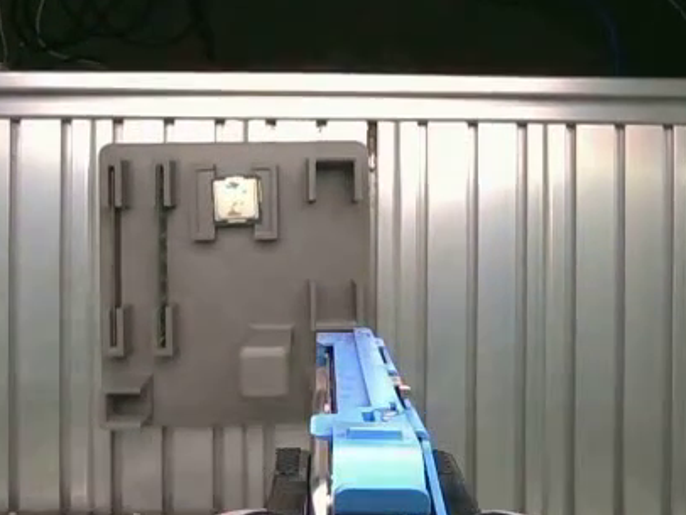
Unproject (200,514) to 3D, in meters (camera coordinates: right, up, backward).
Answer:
(-0.112, -0.200, -0.529)

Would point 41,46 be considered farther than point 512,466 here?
Yes

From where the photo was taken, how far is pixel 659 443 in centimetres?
54.7

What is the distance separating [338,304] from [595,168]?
233 mm

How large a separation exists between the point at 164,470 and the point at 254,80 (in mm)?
314

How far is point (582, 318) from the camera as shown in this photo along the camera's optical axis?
539 mm

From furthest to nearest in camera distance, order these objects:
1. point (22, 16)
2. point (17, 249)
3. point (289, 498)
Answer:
point (22, 16), point (17, 249), point (289, 498)

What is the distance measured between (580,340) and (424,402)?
5.27 inches

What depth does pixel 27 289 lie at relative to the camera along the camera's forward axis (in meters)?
0.52

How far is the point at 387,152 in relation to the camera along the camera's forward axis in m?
0.53

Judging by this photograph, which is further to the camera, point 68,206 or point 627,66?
point 627,66

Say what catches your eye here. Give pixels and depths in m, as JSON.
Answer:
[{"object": "grey-metal disk", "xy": [237, 200], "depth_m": 0.500}, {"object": "flat grey fixture plate", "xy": [230, 287], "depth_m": 0.516}]

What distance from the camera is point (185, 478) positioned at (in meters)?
0.53

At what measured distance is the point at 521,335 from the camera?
0.54 meters

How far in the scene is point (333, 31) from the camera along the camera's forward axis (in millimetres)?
1331

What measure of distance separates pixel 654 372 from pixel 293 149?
0.34m

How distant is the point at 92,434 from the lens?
526 mm

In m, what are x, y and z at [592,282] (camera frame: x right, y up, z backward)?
(0.199, -0.020, -0.539)
